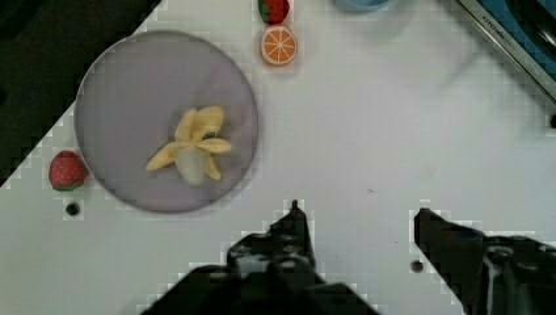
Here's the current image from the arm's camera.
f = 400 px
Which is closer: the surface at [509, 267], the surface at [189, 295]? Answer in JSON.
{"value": "surface at [189, 295]"}
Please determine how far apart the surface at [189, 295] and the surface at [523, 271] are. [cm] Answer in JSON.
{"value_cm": 9.1}
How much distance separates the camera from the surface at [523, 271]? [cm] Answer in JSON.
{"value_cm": 11.3}
